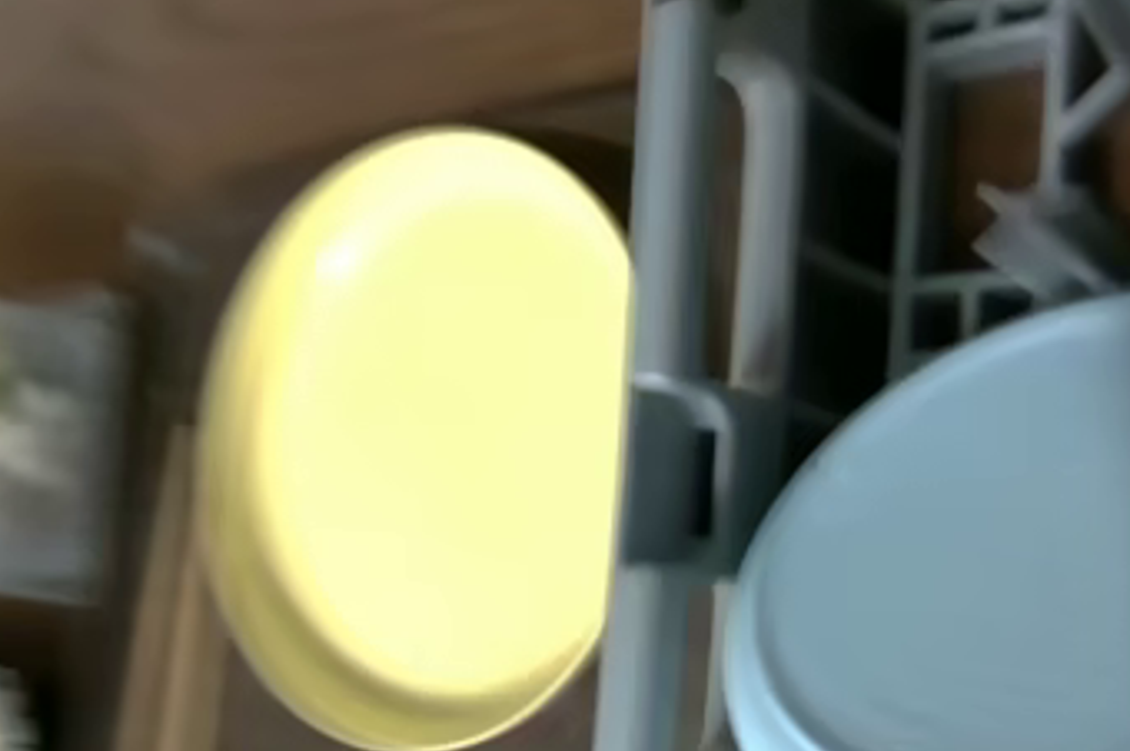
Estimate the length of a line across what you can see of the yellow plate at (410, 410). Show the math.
Actual size ≈ 18.8 cm
Edges: (387, 749), (433, 132)
Size in pixels = √((433 - 387)² + (749 - 132)²) = 619 px
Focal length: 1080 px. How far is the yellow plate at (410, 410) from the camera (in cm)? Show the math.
Depth = focal length × actual size / size in pixels = 1080 × 18.8 / 619 = 32.8 cm
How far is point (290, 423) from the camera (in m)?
0.39
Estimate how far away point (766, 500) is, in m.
0.20
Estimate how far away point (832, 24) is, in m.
0.21
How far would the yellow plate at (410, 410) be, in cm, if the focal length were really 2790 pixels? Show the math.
Depth = focal length × actual size / size in pixels = 2790 × 18.8 / 619 = 84.7 cm
